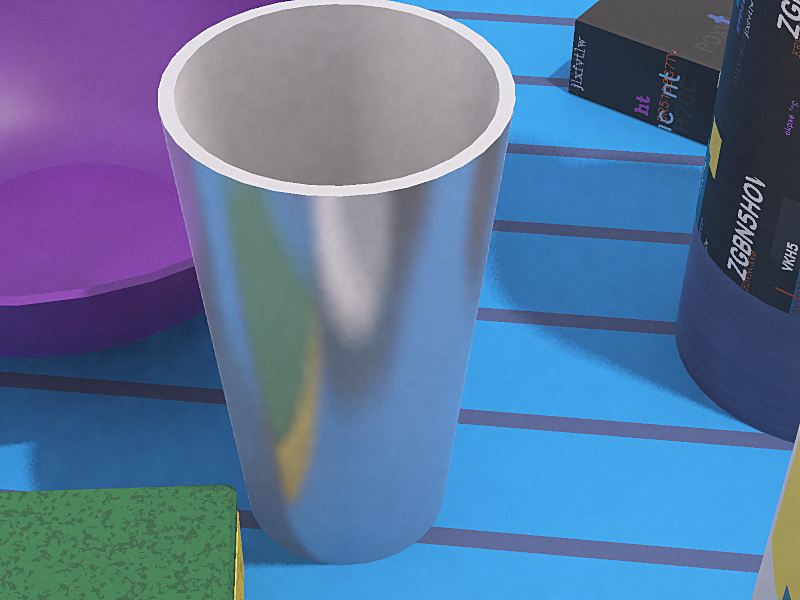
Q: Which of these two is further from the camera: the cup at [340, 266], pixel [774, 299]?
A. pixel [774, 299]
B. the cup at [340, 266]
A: A
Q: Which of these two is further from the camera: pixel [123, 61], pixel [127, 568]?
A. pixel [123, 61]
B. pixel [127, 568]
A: A
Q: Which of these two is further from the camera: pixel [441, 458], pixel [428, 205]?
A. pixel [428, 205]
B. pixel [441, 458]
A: B
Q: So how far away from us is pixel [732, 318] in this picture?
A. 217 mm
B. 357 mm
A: B
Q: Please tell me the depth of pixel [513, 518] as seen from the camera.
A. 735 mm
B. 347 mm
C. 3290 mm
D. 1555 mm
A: B
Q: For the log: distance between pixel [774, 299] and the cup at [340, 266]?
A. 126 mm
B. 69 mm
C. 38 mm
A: A
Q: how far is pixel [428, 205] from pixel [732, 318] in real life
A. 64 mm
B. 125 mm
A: B
